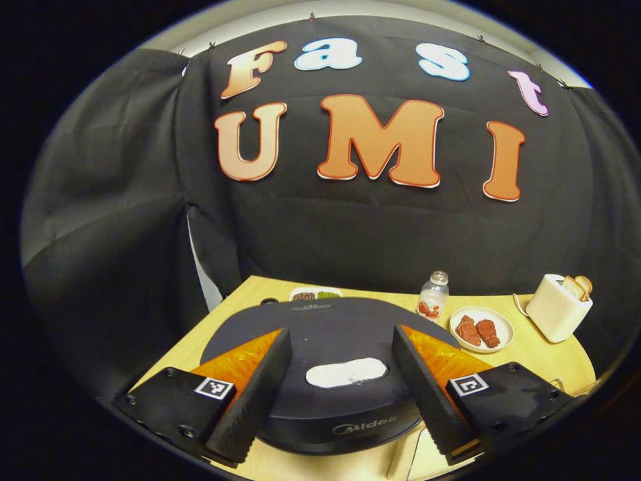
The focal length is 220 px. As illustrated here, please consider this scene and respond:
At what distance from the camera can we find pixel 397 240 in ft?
2.065

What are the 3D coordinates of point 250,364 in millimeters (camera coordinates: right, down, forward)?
(-40, 77, 95)

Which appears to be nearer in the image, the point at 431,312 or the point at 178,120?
the point at 431,312

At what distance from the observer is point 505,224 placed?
50.2 centimetres

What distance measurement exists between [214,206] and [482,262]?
108.7 centimetres

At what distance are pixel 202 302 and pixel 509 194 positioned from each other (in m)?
1.440

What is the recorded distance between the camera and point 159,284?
0.692 m

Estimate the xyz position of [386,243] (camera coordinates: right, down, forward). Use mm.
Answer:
(205, 11, 644)

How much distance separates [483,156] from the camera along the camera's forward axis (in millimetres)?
457

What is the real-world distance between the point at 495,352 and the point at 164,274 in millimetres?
1161

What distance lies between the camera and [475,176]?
0.488 meters

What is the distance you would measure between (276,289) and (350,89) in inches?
31.06

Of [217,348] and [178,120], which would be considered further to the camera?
[178,120]

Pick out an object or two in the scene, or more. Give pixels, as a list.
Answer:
- closed rice cooker (329,334)

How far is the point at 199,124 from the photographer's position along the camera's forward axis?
67.6 cm

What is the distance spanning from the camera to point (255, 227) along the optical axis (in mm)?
773

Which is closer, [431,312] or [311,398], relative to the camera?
[311,398]

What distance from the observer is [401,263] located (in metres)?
0.653
